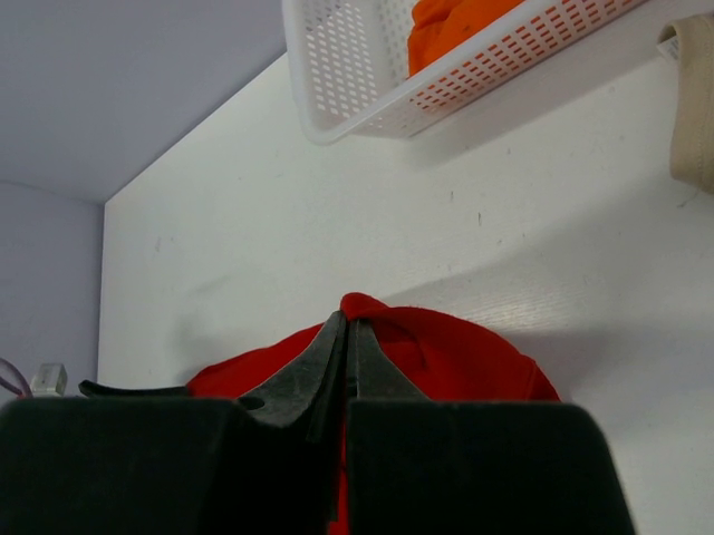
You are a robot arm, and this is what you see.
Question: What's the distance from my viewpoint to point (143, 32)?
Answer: 55.4 cm.

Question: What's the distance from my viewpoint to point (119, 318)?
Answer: 82.8 cm.

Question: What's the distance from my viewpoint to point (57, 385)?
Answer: 52.6 cm.

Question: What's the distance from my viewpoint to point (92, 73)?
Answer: 60.7 cm.

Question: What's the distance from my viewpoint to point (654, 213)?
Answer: 30.0 cm.

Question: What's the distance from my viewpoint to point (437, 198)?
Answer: 41.4 cm.

